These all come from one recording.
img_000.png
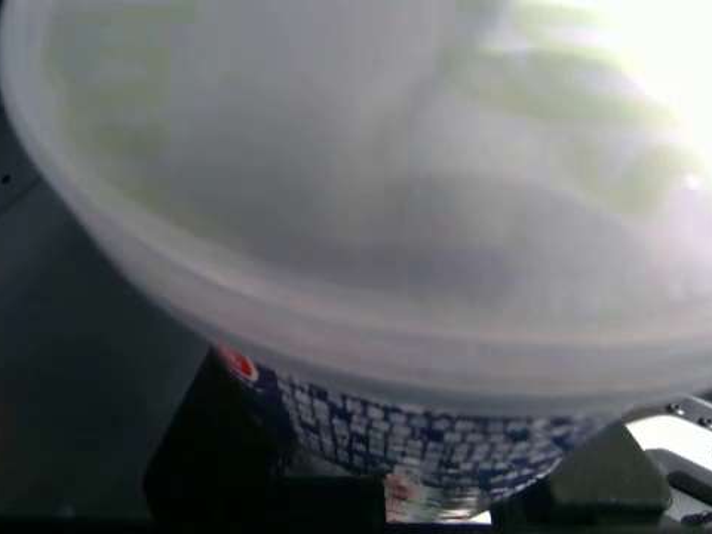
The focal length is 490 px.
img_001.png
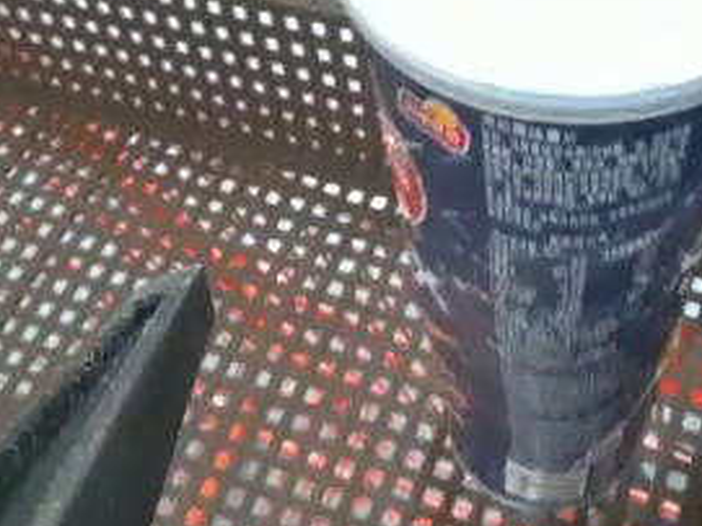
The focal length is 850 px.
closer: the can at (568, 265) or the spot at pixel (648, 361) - the can at (568, 265)
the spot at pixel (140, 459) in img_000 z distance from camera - 23.5 centimetres
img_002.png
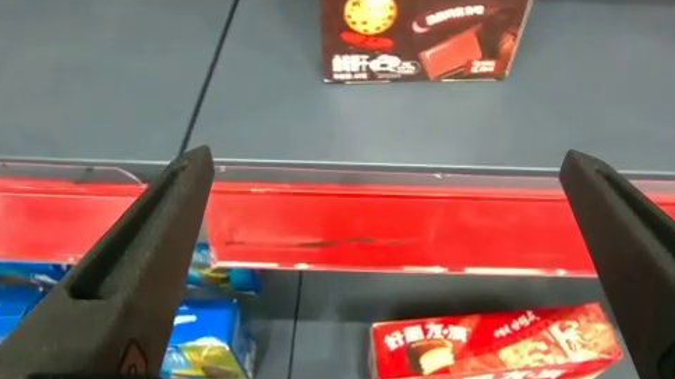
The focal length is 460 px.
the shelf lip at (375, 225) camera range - 19.2 centimetres
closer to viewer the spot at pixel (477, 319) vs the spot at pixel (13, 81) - the spot at pixel (13, 81)
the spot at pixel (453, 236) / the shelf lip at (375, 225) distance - 3.4 centimetres
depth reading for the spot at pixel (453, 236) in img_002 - 19.2 centimetres
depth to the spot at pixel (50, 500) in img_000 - 22.0 centimetres
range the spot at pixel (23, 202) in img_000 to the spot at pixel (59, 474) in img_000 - 17.2 centimetres
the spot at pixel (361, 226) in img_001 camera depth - 34.8 centimetres
